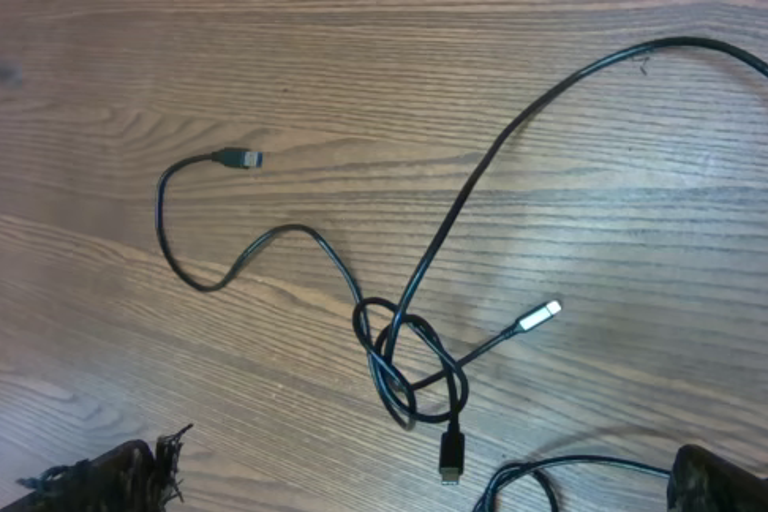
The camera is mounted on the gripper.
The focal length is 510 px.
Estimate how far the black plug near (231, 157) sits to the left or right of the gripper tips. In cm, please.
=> Left by 16.0 cm
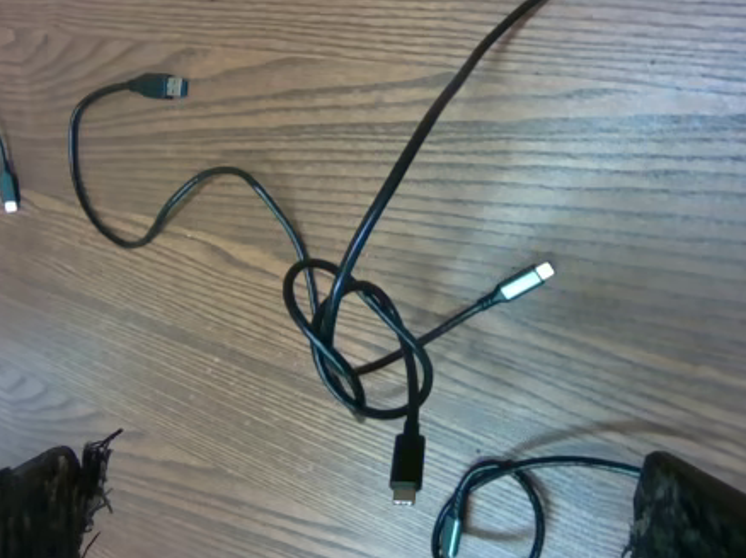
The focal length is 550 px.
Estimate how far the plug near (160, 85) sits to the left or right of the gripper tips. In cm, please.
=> Left by 14.3 cm
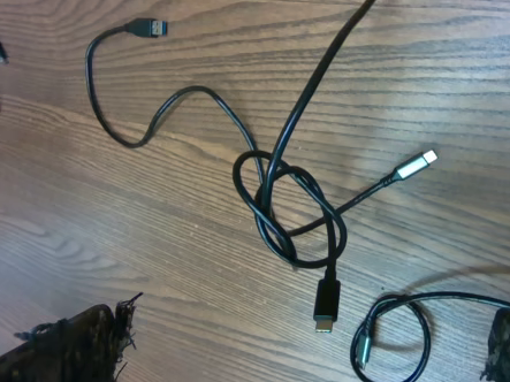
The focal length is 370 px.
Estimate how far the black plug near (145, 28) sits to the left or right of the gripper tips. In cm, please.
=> Left by 15.3 cm
